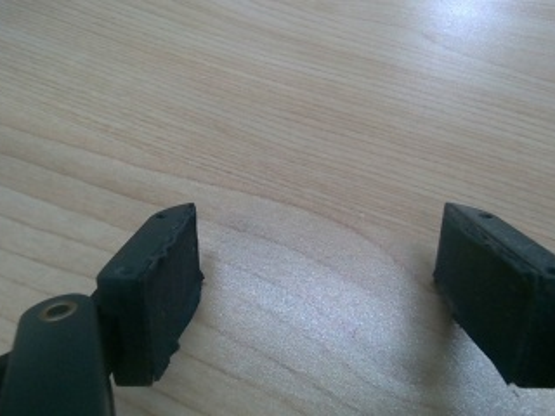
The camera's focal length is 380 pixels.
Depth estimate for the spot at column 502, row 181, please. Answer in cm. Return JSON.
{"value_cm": 12.2}
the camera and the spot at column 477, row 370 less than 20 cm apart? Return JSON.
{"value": true}
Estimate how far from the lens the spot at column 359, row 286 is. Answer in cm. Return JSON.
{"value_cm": 10.5}
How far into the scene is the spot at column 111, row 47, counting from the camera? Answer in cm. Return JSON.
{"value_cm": 15.8}
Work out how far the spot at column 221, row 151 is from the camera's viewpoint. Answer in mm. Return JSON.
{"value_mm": 130}
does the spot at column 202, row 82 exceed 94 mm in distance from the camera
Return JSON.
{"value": true}
